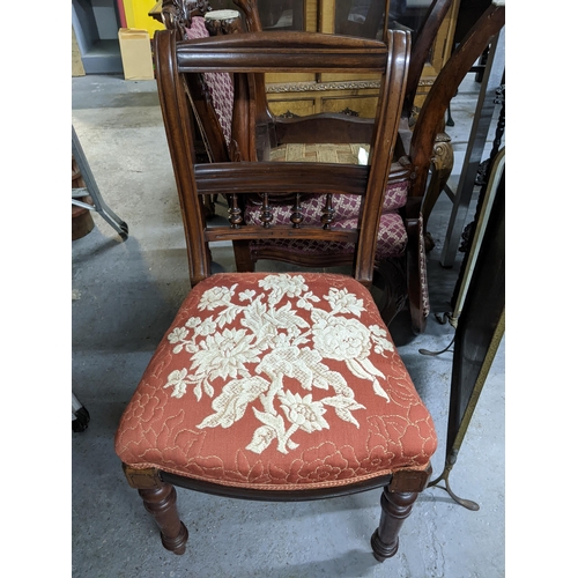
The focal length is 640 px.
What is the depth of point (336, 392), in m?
0.96
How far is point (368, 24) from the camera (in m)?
2.21
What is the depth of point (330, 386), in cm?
96.9
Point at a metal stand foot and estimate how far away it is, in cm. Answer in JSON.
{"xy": [94, 191], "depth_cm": 203.1}
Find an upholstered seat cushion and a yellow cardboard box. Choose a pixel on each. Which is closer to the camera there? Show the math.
Upholstered seat cushion: pixel (278, 388), depth ≈ 96.8 cm
Yellow cardboard box: pixel (135, 53), depth ≈ 404.3 cm
Comparison: 96.8 < 404.3
Answer: upholstered seat cushion
